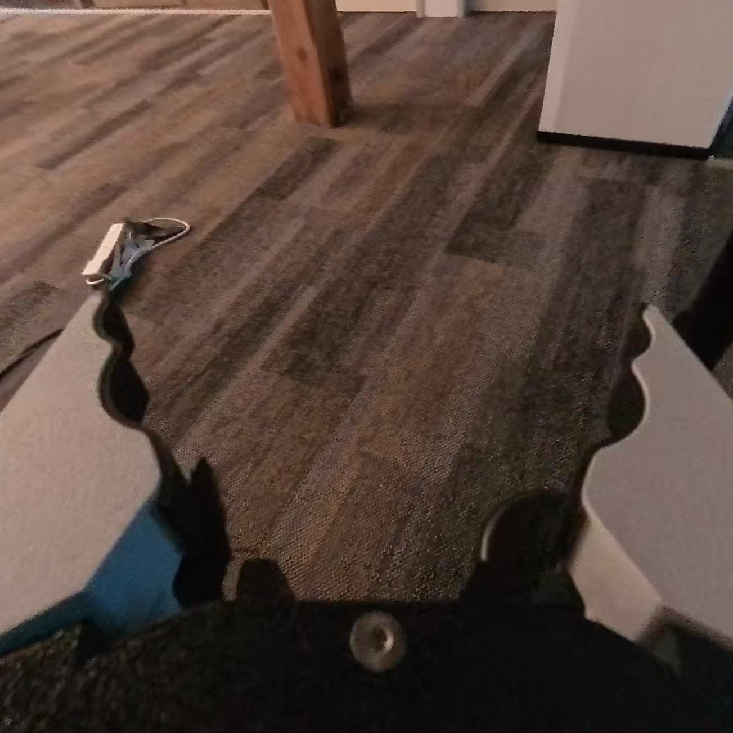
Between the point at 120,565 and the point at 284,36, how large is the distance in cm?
196.8

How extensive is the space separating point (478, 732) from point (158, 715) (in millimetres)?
31

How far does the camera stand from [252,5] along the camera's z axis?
295.0 cm

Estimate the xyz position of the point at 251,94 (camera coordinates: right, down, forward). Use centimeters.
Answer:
(-56.5, -133.7, 209.3)

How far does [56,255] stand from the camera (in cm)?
149.8

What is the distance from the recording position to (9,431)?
0.082 metres

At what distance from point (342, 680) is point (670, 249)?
138.4 cm

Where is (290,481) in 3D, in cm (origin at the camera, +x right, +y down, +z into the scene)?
(-15.0, 21.6, 91.5)

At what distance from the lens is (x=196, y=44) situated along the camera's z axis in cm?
269.0

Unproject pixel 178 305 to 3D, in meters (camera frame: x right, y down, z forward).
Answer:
(-0.527, -0.183, 1.264)

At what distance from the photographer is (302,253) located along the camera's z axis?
4.348 ft

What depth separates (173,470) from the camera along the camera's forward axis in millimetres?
77

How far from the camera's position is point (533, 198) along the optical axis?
52.40 inches

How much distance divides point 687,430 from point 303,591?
2.681 feet

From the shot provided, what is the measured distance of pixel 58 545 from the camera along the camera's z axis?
6.5 centimetres

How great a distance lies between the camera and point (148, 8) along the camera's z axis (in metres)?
3.403

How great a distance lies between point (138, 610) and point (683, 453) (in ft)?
0.290
